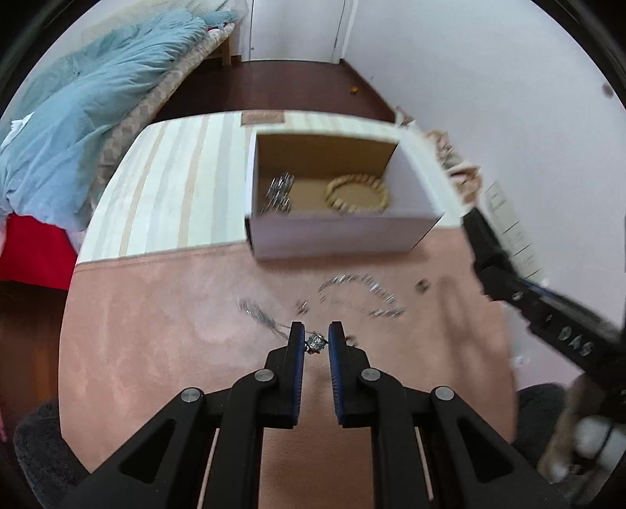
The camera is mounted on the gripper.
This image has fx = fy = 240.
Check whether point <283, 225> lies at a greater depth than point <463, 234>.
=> no
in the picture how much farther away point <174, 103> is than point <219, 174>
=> 32.6 inches
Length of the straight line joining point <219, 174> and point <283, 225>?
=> 6.4 inches
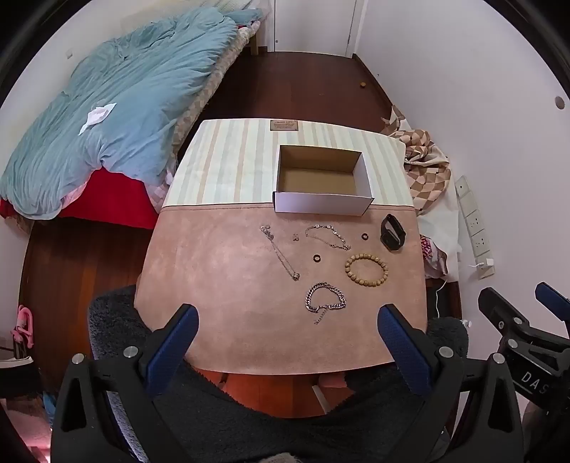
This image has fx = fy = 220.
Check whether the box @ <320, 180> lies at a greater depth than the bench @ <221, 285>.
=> yes
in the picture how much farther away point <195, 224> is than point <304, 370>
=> 3.7 inches
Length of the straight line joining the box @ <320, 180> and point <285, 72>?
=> 65.9 inches
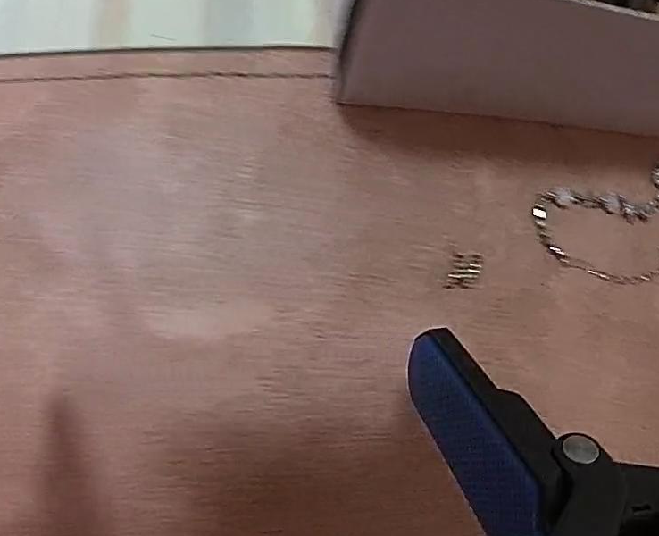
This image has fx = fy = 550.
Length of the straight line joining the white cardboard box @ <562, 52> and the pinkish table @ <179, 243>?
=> 5.0 inches
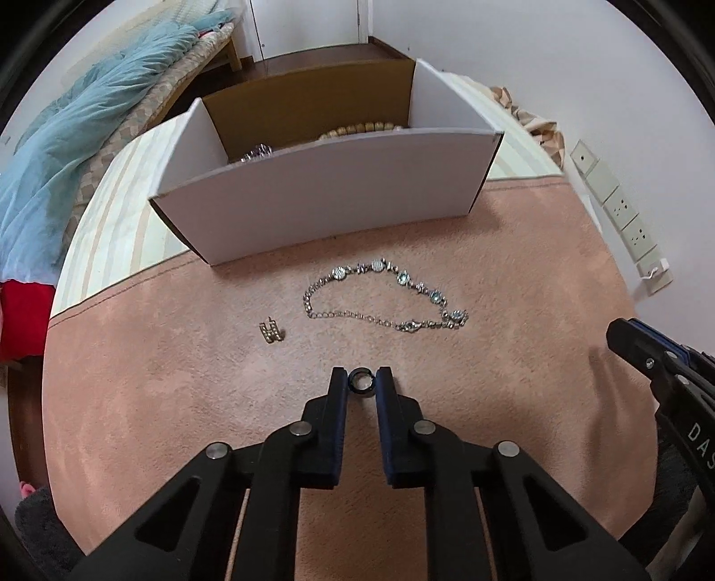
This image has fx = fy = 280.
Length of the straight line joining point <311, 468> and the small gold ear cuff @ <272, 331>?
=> 3.6 inches
